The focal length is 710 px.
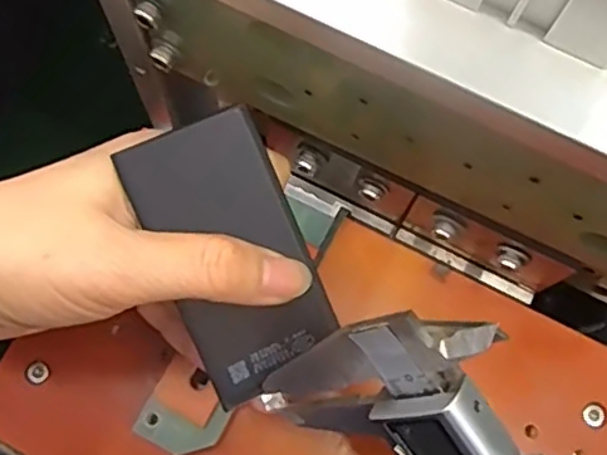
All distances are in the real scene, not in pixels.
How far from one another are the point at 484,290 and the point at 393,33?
0.145 meters

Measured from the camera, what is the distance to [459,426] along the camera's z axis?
6.88 inches

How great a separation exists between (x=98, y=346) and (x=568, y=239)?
180mm

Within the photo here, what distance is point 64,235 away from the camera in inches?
7.77

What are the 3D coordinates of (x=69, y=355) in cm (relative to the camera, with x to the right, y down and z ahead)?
(-9.3, 5.1, 28.0)

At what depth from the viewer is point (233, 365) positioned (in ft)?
0.724

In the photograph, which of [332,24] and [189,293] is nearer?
[332,24]

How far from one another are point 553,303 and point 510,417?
0.295 ft

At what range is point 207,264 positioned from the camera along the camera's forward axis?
0.658 feet

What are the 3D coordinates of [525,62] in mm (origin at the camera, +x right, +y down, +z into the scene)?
(53, -39, 168)

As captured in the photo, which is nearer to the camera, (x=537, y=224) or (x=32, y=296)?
(x=32, y=296)

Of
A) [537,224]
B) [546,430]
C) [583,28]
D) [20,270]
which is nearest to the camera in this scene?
[583,28]

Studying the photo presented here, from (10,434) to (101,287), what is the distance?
0.385ft

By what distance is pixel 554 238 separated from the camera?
0.720 feet

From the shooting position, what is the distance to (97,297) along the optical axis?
19.7 centimetres

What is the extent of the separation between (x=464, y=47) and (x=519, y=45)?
0.013 meters

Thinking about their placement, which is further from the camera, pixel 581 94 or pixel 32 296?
pixel 32 296

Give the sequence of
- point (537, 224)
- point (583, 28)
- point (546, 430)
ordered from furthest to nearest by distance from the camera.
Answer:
point (546, 430) → point (537, 224) → point (583, 28)

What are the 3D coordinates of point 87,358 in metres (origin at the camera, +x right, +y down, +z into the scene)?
(-0.086, 0.052, 0.280)

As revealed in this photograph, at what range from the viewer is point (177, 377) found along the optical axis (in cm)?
26.5

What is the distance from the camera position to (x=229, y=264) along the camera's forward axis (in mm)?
202

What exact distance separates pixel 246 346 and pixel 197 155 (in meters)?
0.061

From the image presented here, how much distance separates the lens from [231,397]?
221 millimetres
